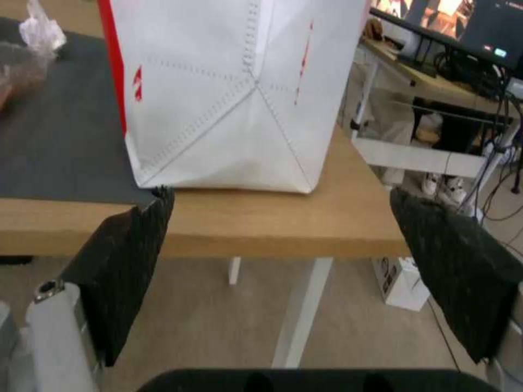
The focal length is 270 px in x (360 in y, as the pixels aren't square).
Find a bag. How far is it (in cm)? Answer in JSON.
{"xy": [229, 85], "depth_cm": 25.2}
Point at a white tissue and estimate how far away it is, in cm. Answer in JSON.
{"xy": [42, 34], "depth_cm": 41.0}
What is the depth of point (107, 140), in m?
0.33
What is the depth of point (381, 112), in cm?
153.9
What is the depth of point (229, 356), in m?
1.09
